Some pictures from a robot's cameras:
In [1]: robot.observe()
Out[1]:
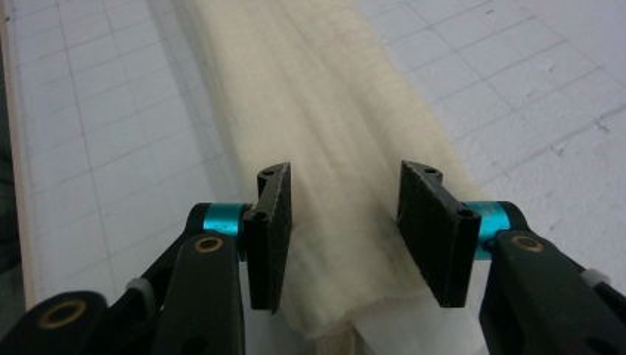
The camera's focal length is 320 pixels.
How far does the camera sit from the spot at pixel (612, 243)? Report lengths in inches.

4.2 inches

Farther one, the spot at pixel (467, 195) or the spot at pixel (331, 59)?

The spot at pixel (331, 59)

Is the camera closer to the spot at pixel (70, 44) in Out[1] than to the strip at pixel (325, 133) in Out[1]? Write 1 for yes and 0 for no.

0

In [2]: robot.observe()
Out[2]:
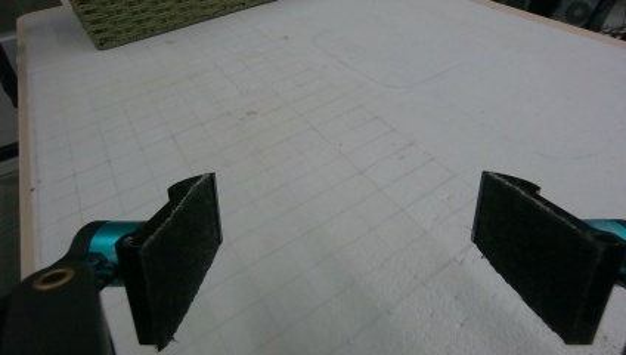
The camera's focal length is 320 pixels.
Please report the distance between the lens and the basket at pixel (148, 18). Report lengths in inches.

14.6 inches

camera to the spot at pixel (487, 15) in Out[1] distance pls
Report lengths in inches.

6.2 inches

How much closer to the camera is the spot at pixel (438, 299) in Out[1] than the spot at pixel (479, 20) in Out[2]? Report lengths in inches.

11.8 inches

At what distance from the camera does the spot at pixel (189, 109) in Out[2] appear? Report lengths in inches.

10.9 inches

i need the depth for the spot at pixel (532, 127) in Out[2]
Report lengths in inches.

9.4 inches

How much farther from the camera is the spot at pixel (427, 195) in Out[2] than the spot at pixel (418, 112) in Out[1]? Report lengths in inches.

2.5 inches

